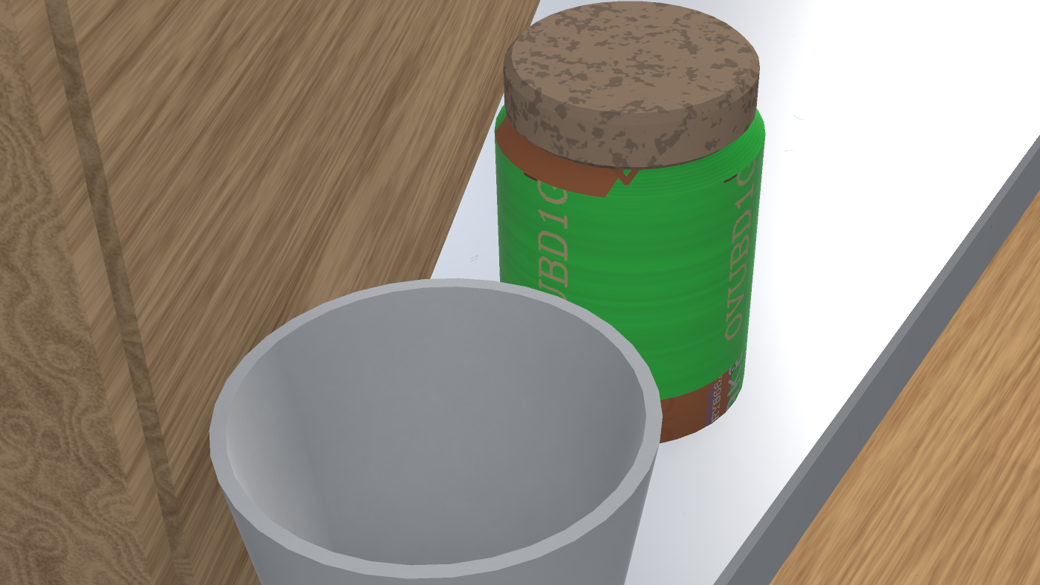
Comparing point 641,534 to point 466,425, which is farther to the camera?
point 641,534

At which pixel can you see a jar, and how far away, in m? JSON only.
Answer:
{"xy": [638, 187], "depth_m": 0.342}

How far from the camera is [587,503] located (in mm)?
314

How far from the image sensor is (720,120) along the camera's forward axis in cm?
34.0

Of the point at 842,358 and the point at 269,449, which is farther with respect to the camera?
the point at 842,358

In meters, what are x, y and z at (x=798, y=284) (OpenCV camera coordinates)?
(0.085, -0.002, 0.452)

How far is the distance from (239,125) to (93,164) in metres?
0.059

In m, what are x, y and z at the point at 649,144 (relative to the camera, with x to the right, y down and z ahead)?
(0.029, -0.033, 0.336)

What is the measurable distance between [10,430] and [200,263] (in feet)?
0.144

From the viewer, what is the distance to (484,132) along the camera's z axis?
0.523 meters

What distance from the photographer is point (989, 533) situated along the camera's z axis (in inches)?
55.25

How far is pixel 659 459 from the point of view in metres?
0.392

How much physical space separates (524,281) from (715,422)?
7.1cm

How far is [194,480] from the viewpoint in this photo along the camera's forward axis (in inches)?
10.92

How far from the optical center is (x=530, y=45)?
1.184ft

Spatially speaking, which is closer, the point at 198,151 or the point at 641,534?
the point at 198,151

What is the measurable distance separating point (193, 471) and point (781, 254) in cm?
24.1

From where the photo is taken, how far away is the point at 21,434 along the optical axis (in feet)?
0.833
